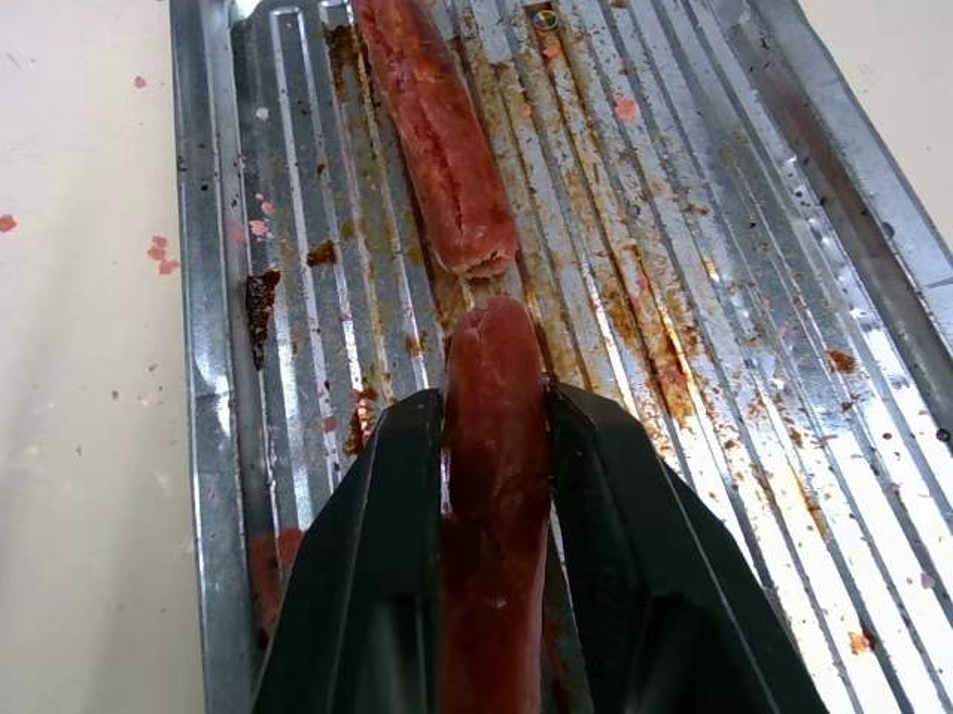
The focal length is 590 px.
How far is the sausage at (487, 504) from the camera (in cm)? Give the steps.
Actual span ≈ 1.5 cm
Edge pixels: (450, 504), (549, 506)
Apparent span = √((549 − 450)² + (506 − 504)²) = 99 px
Depth = focal length × actual span / apparent span = 590 × 1.5 / 99 = 8.9 cm
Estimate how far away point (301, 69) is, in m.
0.150
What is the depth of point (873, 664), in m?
0.100
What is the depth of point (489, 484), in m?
0.087
